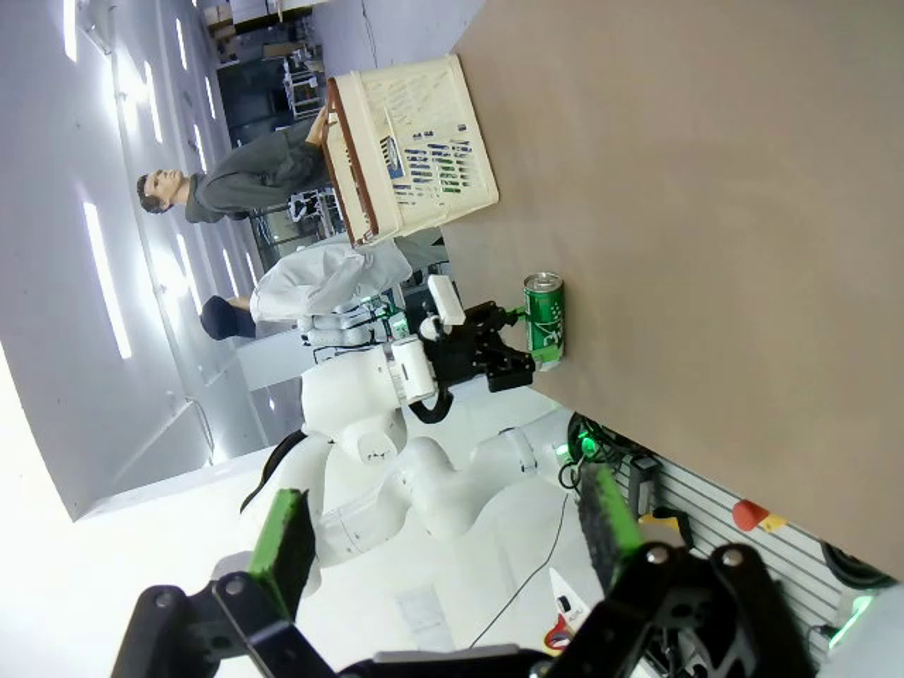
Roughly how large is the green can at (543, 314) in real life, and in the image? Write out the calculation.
Physical size ≈ 13.9 cm
Edge pixels: (543, 273), (543, 370)
Size in pixels = 370 − 273 = 97 px
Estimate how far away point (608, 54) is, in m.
0.40
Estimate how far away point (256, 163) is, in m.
1.71
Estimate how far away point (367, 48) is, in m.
4.01
